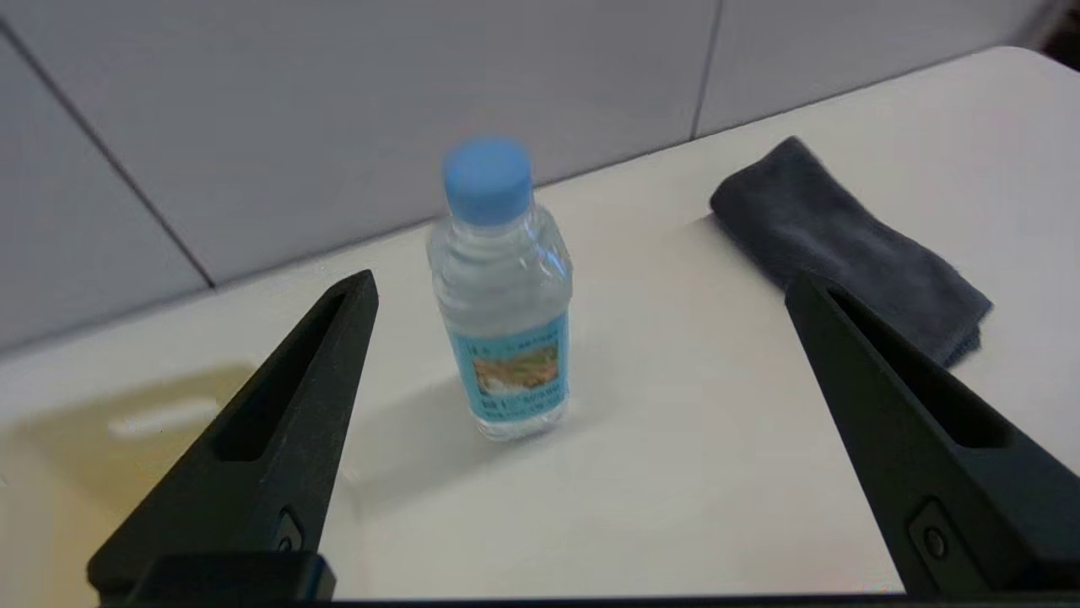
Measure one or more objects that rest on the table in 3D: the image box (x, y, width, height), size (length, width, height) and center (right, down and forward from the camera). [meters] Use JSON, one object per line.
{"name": "clear plastic water bottle", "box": [428, 138, 144, 303], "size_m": [0.056, 0.040, 0.177], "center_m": [-0.014, 0.012, 0.261]}

